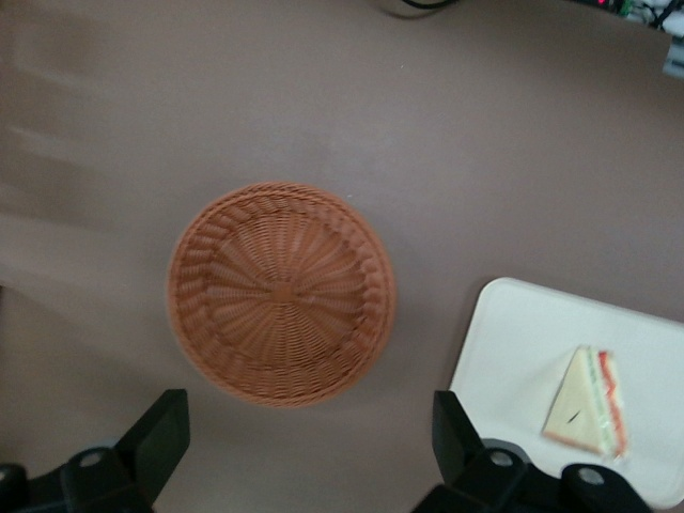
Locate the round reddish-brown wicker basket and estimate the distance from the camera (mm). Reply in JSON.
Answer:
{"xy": [280, 294], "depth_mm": 570}

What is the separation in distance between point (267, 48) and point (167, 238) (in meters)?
0.291

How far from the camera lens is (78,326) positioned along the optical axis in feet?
1.953

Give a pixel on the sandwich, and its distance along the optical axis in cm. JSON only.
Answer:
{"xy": [588, 404], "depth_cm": 53.2}

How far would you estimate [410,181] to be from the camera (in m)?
0.560

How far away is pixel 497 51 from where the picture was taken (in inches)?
21.17

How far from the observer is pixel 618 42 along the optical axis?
1.750 feet

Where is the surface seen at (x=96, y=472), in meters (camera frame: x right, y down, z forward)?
(-0.059, 0.050, 0.098)

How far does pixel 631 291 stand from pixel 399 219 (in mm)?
337

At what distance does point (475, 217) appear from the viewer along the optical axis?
22.19 inches

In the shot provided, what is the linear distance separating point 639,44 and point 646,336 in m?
0.389

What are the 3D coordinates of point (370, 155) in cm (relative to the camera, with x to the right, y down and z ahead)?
(3.4, -14.3, 55.7)

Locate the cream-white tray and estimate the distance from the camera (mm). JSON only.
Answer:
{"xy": [513, 342], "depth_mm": 581}

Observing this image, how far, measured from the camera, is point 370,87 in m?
0.547

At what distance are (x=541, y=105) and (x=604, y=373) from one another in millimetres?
372

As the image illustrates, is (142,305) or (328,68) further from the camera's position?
(142,305)

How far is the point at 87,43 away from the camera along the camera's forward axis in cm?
54.8

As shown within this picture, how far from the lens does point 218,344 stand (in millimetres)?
573

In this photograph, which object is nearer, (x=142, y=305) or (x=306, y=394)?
(x=306, y=394)
